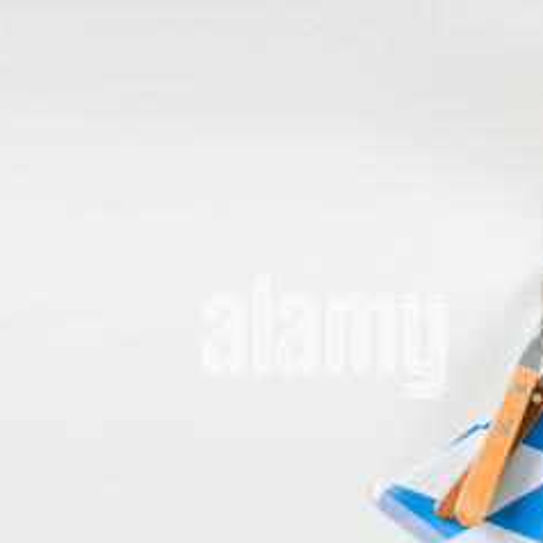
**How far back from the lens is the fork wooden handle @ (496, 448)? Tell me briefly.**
28.9 in.

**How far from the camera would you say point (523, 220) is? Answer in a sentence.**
It's roughly 30.2 in from the lens.

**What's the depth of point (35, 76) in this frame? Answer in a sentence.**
Its depth is about 30.7 in.

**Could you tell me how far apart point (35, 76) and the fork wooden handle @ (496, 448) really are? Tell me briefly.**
About 14.5 in.

